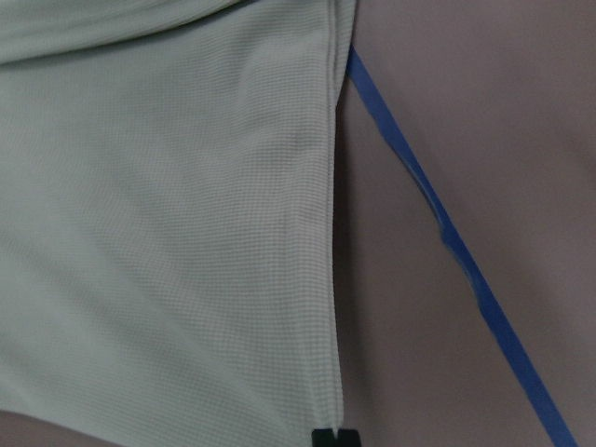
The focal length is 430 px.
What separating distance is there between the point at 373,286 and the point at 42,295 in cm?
21.1

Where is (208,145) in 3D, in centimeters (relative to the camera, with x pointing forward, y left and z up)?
(25.1, 5.3, 4.5)

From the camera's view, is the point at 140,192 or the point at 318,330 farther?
the point at 140,192

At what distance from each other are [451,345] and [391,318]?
3.5 centimetres

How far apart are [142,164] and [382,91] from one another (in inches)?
5.80

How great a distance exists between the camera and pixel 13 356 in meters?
0.287

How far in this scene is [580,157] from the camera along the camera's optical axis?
0.214 metres

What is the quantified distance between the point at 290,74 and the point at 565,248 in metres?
0.170

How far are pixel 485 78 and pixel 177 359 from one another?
0.219m

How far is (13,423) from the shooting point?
11.90 inches

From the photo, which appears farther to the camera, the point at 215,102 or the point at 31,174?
the point at 31,174

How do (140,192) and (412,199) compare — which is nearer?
(412,199)

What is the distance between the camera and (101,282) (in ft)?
0.869

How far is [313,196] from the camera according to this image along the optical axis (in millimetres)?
219

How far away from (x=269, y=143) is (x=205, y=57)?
0.064m

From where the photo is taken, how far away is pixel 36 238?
27.8cm

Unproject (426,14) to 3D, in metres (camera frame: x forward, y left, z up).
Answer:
(0.221, -0.065, 0.107)

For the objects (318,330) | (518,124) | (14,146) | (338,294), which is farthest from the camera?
(14,146)

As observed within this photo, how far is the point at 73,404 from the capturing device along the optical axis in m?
0.267

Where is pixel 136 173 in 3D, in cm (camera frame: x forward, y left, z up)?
(26.2, 9.9, 3.0)

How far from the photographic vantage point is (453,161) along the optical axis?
8.85 inches

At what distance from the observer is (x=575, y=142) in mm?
214

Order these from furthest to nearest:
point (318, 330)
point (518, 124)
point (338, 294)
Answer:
point (338, 294)
point (518, 124)
point (318, 330)
